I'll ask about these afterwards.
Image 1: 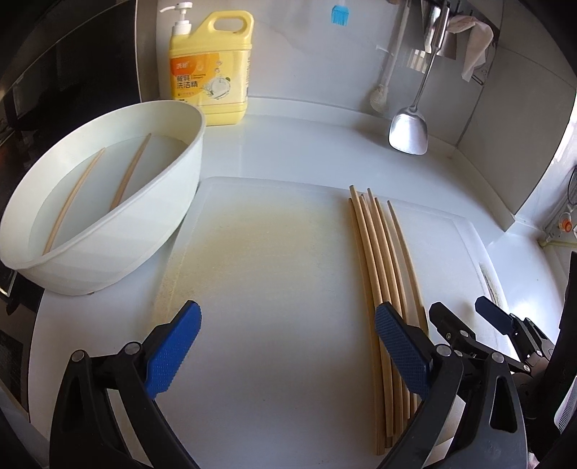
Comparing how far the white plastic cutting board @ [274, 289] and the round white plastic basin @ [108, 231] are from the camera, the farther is the white plastic cutting board.
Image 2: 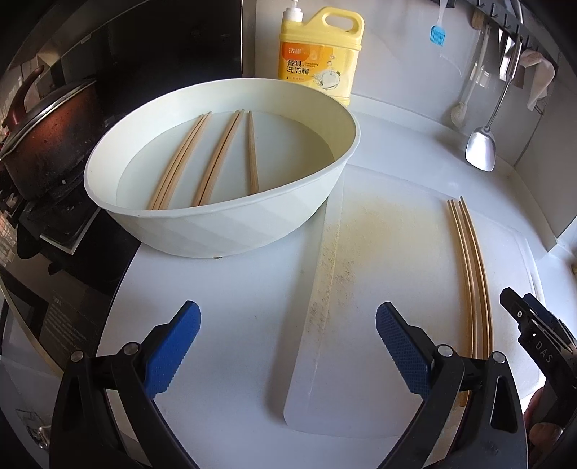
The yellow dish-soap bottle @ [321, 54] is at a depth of 26.5 cm.
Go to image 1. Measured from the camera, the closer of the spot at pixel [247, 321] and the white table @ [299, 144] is the spot at pixel [247, 321].
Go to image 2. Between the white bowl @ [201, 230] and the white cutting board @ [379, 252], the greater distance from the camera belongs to the white cutting board.
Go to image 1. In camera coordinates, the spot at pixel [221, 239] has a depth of 18.5 cm.
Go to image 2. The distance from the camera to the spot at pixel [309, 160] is 23.7 cm.
